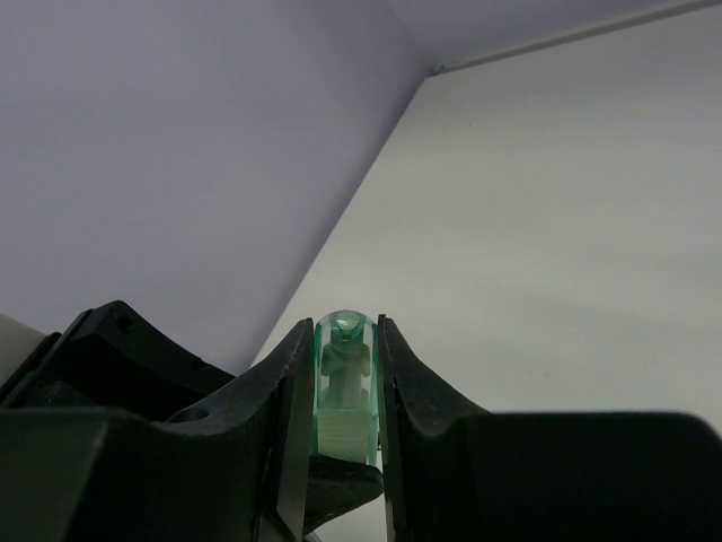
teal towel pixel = Not visible
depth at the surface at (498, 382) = 15.8 inches
